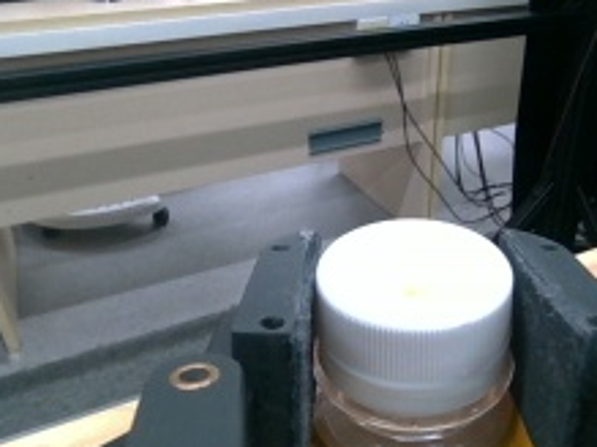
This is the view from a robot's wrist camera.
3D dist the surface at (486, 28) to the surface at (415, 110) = 43 centimeters
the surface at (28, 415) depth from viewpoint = 129 centimeters
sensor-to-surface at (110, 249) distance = 186 centimeters
